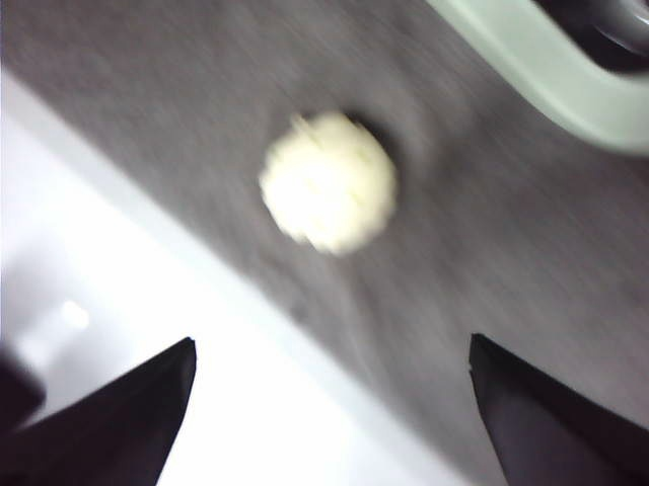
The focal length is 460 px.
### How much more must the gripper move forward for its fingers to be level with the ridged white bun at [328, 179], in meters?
0.083 meters

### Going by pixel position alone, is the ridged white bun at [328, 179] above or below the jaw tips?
above

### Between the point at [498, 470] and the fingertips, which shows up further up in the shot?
the fingertips

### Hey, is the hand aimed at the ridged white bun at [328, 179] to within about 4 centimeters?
yes

